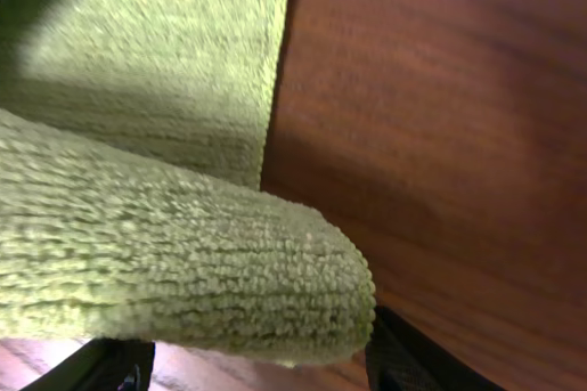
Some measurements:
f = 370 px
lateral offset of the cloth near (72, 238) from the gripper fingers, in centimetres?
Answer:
left: 3.6
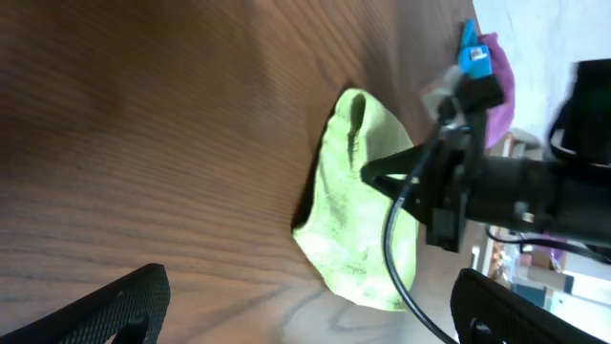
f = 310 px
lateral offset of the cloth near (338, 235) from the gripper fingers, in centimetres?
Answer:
right: 3.1
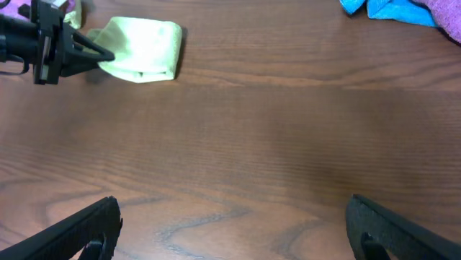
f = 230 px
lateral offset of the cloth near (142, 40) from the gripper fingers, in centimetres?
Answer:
left: 14.6
